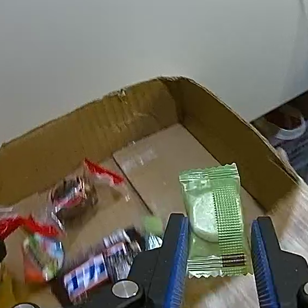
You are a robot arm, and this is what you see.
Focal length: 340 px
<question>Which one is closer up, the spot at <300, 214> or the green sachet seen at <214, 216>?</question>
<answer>the green sachet seen at <214, 216></answer>
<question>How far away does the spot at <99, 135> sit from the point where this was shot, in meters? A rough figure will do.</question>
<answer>0.31 m</answer>
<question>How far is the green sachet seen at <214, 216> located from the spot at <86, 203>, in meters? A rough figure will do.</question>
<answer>0.16 m</answer>
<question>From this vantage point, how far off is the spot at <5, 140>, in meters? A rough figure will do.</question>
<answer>0.32 m</answer>
